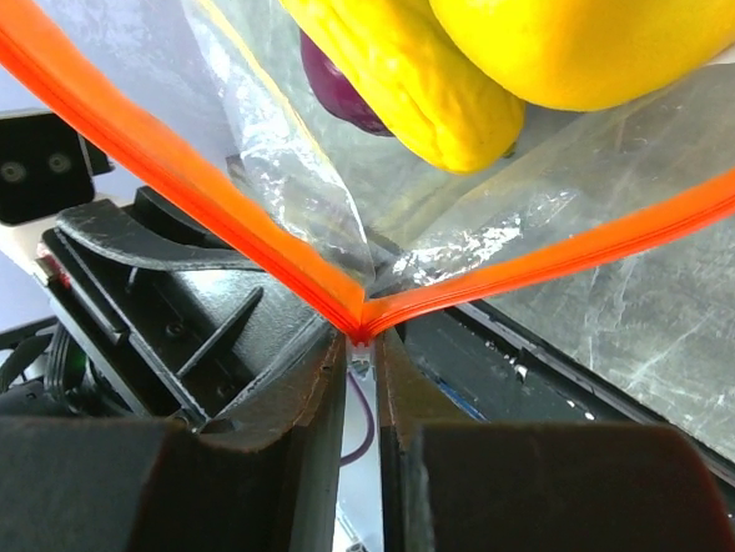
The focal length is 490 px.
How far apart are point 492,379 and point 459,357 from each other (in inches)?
1.19

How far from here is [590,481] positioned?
3.1 cm

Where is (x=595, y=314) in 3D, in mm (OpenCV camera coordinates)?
(103, 17, 218)

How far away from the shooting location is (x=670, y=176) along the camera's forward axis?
0.170 meters

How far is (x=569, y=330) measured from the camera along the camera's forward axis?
9.26 inches

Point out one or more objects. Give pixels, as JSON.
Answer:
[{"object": "gaping zipper", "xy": [121, 136]}]

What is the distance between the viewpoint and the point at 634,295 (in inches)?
7.80

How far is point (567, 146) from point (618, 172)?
2.5 centimetres

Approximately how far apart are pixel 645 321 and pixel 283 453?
18.4 centimetres

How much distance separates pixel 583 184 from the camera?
0.660 feet

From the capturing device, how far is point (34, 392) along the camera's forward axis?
0.781 ft

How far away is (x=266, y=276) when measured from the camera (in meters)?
0.156

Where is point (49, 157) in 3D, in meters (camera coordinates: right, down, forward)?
(-0.137, -0.051, 0.212)

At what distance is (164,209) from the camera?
205 millimetres

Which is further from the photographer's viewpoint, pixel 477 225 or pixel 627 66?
pixel 477 225

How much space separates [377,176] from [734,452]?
0.231 meters

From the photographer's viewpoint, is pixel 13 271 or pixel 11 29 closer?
pixel 11 29
